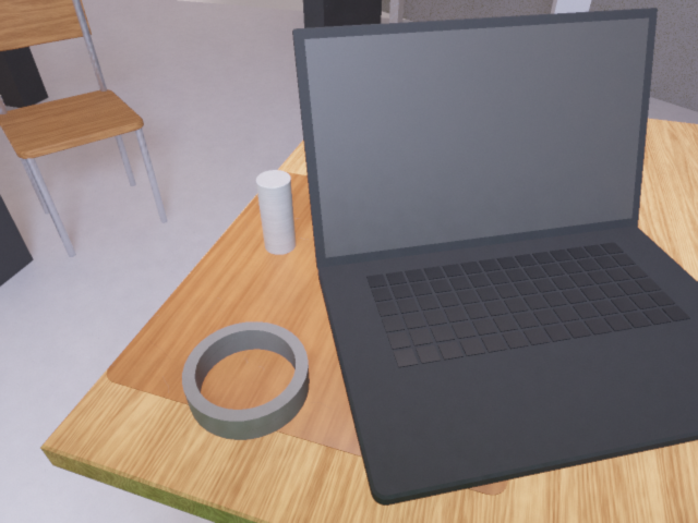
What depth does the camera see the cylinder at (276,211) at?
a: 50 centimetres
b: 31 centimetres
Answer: a: 50 centimetres
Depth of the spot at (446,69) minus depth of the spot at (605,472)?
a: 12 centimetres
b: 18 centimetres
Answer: a: 12 centimetres
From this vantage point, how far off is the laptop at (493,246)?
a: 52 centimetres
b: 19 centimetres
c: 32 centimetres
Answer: a: 52 centimetres
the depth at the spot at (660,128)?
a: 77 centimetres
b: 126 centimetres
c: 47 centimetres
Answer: a: 77 centimetres
